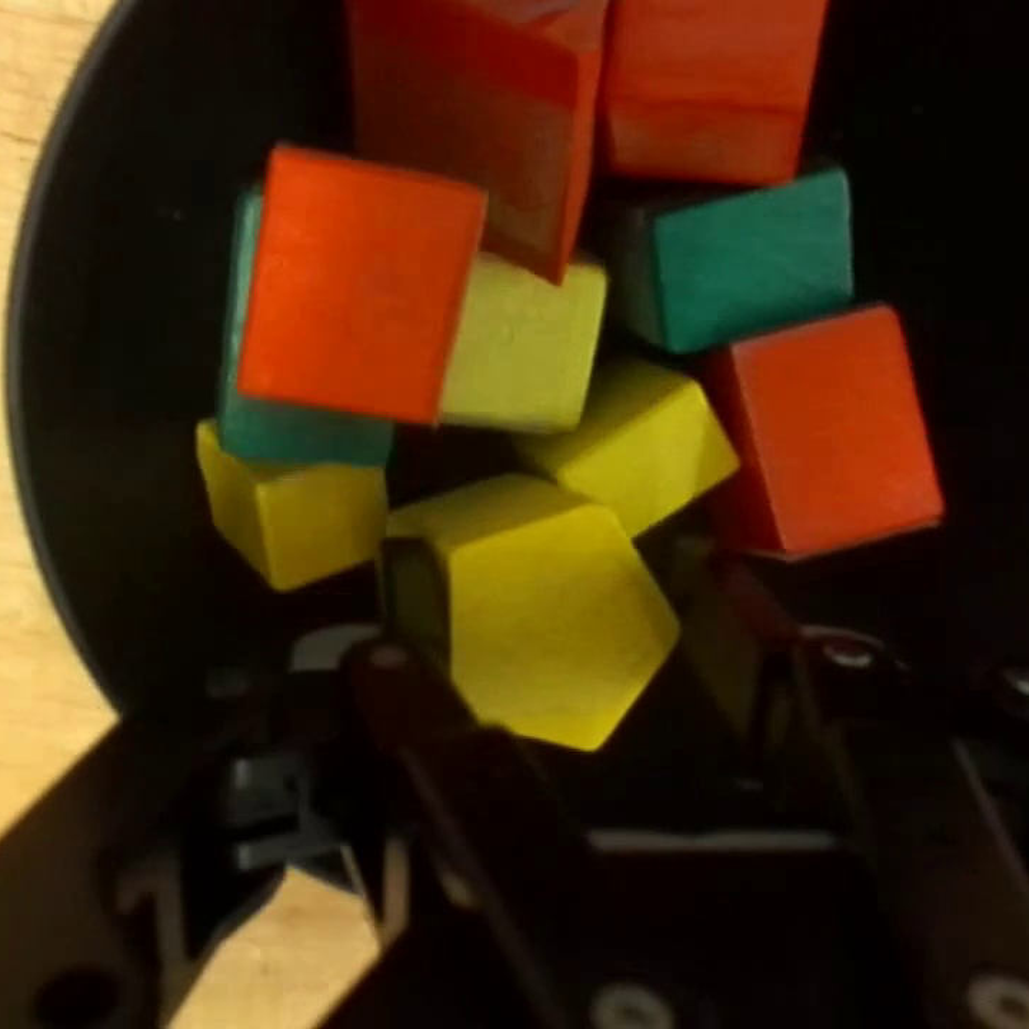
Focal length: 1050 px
1. Poking the red block at <835, 488> so it drifts away from the yellow cube at <643, 455>: right or left side, as the camera sees it?
Left.
2. Is the red block at <835, 488> the wrong answer to 'which is more to the right in this image, the red block at <835, 488> or the yellow cube at <643, 455>?'
No.
